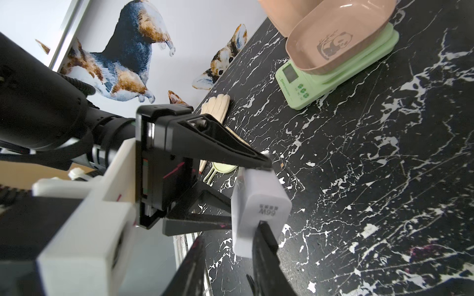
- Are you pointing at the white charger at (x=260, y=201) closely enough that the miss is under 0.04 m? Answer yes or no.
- yes
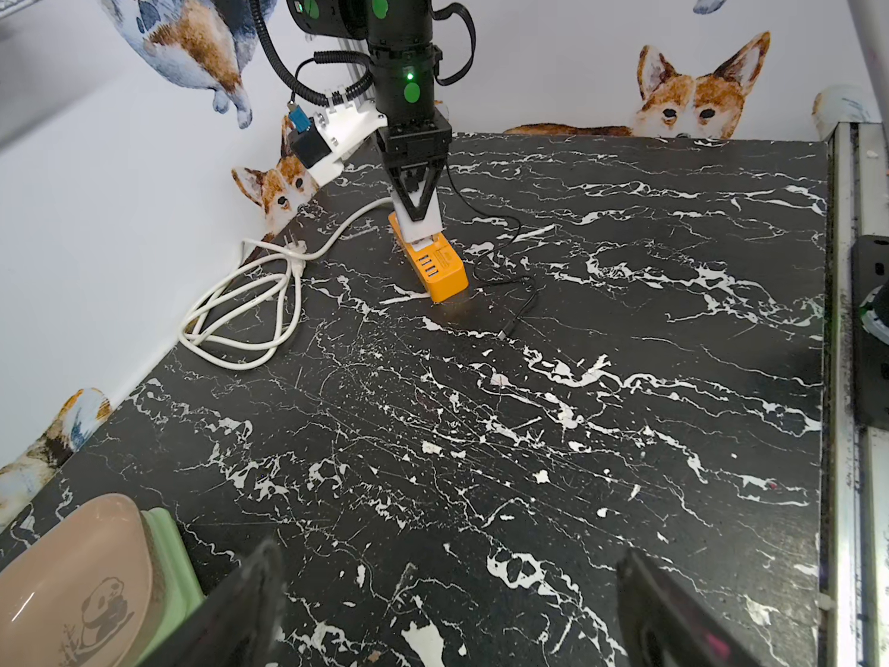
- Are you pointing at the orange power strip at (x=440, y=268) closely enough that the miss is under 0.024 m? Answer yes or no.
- no
